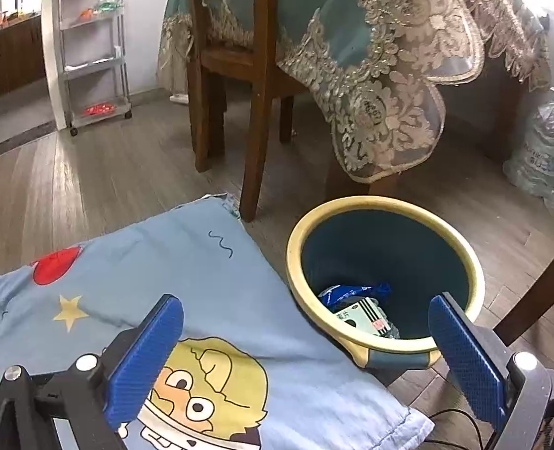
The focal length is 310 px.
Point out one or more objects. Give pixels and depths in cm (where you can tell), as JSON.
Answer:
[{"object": "wooden chair", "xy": [230, 38], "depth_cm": 65.9}, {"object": "lace-edged cloth", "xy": [385, 53]}, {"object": "blue cartoon cloth", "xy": [220, 297], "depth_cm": 34.4}, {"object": "blue wrapper", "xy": [352, 290], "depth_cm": 49.0}, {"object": "small box", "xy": [362, 315], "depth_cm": 46.0}]

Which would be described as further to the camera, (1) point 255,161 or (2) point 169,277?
(1) point 255,161

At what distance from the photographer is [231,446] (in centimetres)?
21.7

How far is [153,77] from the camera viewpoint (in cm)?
150.9

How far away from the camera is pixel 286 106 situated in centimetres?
110.4

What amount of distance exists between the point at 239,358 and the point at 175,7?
0.945 metres

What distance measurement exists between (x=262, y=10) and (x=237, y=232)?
0.415 m

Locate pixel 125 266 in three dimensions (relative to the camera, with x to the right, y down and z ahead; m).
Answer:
(-0.203, 0.055, 0.370)

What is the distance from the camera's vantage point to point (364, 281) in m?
0.530

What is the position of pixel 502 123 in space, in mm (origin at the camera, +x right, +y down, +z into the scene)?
(1066, -483, 1108)

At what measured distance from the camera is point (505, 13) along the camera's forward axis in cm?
41.8

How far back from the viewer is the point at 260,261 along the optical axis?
38.7 cm

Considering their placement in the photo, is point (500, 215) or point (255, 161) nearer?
point (255, 161)

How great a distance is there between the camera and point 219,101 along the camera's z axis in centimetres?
93.4

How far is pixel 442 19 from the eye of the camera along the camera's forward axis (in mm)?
272

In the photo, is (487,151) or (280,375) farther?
(487,151)

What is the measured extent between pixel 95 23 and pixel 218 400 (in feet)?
5.521

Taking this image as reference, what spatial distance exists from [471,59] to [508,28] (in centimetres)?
49.8
